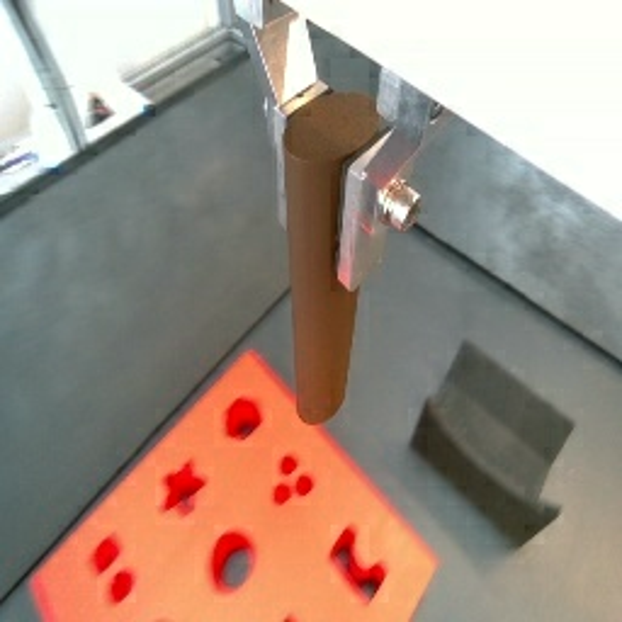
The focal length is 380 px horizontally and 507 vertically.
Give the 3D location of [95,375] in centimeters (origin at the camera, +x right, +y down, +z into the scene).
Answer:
(-20.7, 4.6, 37.6)

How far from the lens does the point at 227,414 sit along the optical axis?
0.371 m

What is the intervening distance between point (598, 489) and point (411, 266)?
277 mm

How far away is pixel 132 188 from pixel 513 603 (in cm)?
47.1

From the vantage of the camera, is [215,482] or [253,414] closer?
[215,482]

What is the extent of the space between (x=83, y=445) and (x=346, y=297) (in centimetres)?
33.0

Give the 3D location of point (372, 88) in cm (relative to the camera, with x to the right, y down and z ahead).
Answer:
(10.6, -25.8, 57.8)

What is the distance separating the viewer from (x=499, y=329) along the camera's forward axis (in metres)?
0.472

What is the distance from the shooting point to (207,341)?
439mm

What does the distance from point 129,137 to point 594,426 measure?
1.802ft

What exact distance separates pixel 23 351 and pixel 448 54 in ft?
1.303

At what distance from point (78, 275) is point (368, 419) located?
31.6 centimetres

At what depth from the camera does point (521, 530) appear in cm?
33.5

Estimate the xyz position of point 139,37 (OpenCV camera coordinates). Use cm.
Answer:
(-36.5, -46.1, 83.8)

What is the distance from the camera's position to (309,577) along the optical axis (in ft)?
0.980

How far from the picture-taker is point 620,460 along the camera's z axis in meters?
0.389

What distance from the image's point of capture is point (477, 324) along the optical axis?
47.6 centimetres

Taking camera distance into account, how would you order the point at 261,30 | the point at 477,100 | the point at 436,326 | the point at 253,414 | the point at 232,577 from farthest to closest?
the point at 436,326
the point at 253,414
the point at 232,577
the point at 261,30
the point at 477,100

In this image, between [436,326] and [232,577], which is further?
[436,326]

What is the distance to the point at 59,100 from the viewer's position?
0.468 meters

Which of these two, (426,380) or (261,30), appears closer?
(261,30)

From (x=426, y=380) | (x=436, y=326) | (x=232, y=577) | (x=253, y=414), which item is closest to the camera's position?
(x=232, y=577)

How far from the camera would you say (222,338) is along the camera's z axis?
17.67 inches
